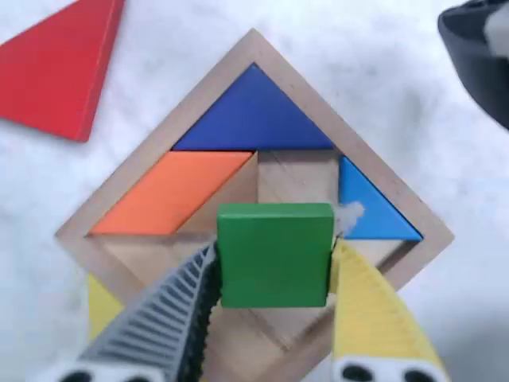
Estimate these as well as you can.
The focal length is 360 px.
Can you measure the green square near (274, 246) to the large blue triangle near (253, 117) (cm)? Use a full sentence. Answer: The actual distance between the green square near (274, 246) and the large blue triangle near (253, 117) is close to 6.1 centimetres.
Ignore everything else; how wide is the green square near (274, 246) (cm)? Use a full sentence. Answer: Measured across, the green square near (274, 246) comes to 3.6 centimetres.
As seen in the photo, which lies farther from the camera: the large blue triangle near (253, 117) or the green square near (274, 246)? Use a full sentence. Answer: For the large blue triangle near (253, 117) versus the green square near (274, 246), the deeper object is the large blue triangle.
